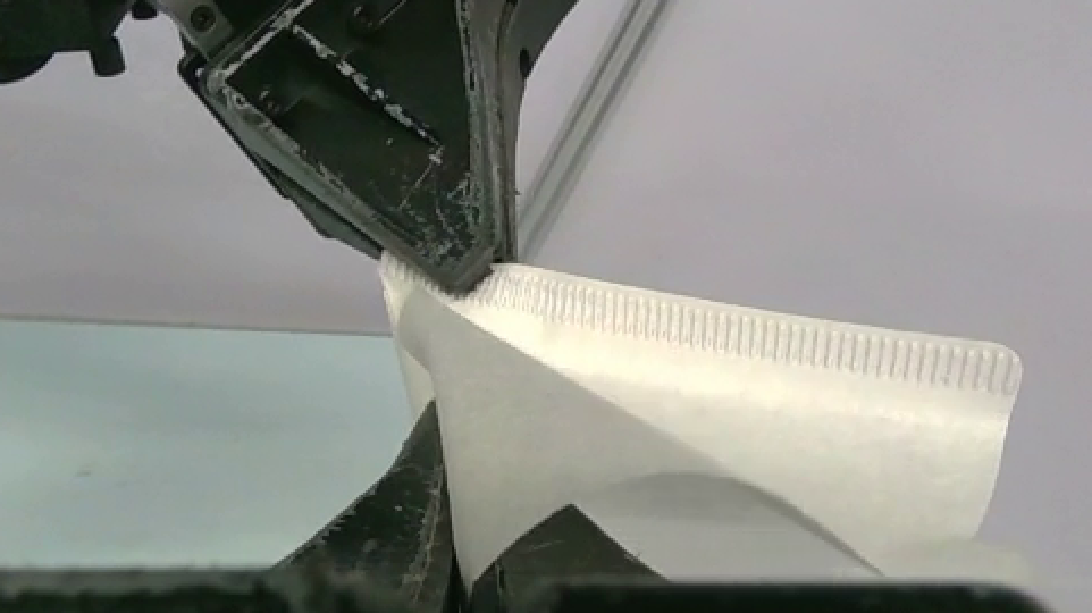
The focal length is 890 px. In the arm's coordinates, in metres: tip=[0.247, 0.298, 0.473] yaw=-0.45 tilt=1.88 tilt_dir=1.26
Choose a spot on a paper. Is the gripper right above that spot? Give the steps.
Paper: at (832, 450)
Where the gripper would land: below the picture
Offset right in the picture: about 0.063 m
Offset up in the picture: about 0.003 m
Picture right, in the arm's axes = (cos(yaw), sin(yaw)) = (cos(-0.45), sin(-0.45)) = (0.900, -0.435)
Picture up, in the arm's axes = (-sin(yaw), cos(yaw)) = (0.435, 0.900)
Move = offset right * picture right + offset up * picture up = 0.063 * (0.900, -0.435) + 0.003 * (0.435, 0.900) = (0.058, -0.025) m
Goal = tip + move = (0.247, 0.298) + (0.058, -0.025) = (0.305, 0.273) m
Length of the move = sqrt(0.058^2 + (-0.025)^2) = 0.063 m
Lined up (within 0.02 m)? 0.063 >= 0.02, so no
